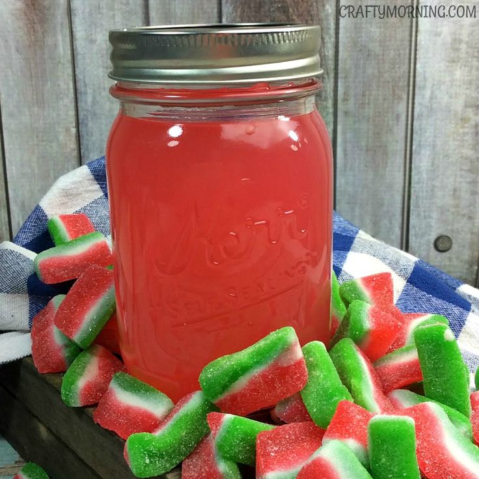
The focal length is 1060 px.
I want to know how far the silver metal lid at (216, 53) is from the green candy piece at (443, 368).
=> Approx. 131 millimetres
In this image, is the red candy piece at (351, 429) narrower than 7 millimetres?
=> No
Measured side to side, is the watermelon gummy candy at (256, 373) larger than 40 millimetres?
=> No
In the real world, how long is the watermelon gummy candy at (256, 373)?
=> Approx. 34 millimetres
